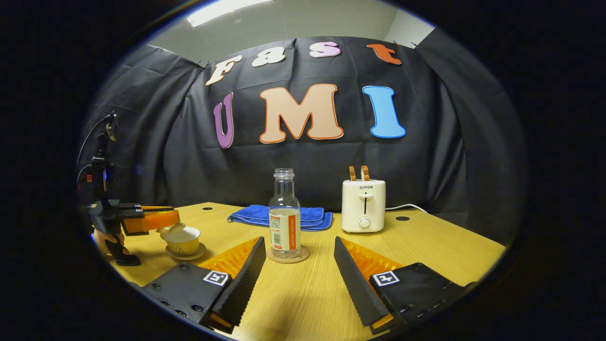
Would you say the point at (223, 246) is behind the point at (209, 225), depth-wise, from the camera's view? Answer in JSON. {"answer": false}
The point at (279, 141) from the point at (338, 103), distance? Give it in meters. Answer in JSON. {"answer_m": 0.322}
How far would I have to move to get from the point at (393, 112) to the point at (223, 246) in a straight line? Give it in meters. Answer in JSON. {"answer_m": 0.809}
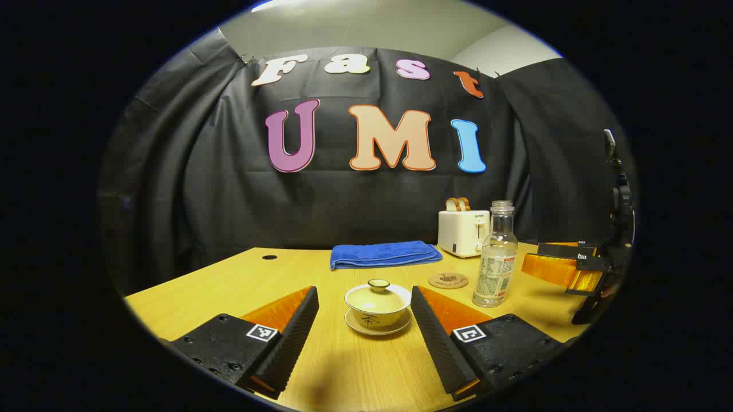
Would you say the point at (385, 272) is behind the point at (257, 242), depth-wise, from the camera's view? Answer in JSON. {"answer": false}
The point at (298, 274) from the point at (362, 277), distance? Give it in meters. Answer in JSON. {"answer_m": 0.162}
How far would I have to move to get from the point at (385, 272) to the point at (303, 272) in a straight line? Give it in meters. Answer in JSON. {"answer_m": 0.212}
